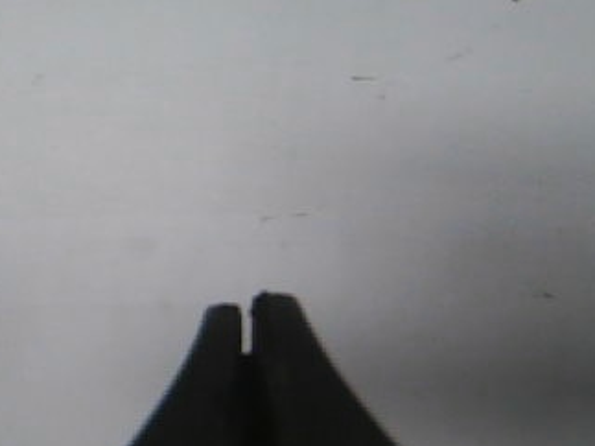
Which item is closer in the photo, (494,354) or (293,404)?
(293,404)

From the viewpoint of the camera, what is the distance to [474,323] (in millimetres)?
308

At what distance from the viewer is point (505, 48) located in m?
0.302

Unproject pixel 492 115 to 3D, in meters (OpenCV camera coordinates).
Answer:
(0.065, -0.036, 0.303)

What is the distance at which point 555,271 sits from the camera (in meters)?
0.307

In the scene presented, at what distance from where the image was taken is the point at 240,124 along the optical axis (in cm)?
30.2

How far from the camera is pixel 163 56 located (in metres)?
0.299

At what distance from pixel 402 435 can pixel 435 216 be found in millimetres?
72

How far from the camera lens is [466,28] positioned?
0.988 ft

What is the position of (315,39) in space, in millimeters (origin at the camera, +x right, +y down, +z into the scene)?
(6, -61, 300)

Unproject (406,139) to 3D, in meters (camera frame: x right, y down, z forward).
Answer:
(0.036, -0.028, 0.303)

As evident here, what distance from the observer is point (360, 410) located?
87mm

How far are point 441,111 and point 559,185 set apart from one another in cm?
4.5

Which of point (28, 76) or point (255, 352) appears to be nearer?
point (255, 352)

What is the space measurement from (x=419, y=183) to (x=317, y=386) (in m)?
0.217

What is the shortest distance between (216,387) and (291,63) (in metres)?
0.220

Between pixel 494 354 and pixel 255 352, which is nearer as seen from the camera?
pixel 255 352

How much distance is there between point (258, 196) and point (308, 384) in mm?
212

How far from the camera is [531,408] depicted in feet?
1.018

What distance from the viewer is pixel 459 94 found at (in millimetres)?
303

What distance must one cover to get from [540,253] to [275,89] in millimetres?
102
